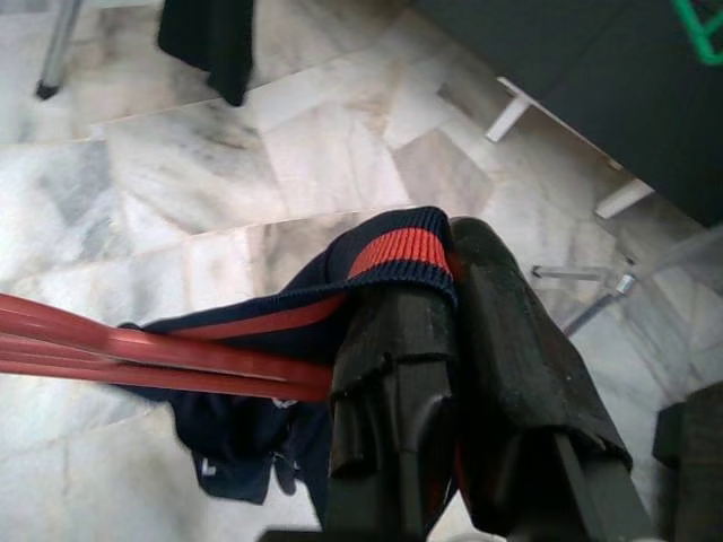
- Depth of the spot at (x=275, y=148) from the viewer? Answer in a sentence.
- Along the camera's viewing axis, the spot at (x=275, y=148) is 1.028 m out.
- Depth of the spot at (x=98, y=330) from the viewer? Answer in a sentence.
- Along the camera's viewing axis, the spot at (x=98, y=330) is 0.112 m out.
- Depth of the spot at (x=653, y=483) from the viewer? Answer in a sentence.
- Along the camera's viewing axis, the spot at (x=653, y=483) is 0.996 m out.
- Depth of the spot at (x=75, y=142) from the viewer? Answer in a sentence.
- Along the camera's viewing axis, the spot at (x=75, y=142) is 0.879 m out.
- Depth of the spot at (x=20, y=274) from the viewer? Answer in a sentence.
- Along the camera's viewing axis, the spot at (x=20, y=274) is 0.756 m out.
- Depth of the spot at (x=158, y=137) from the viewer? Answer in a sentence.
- Along the camera's viewing axis, the spot at (x=158, y=137) is 0.942 m out.
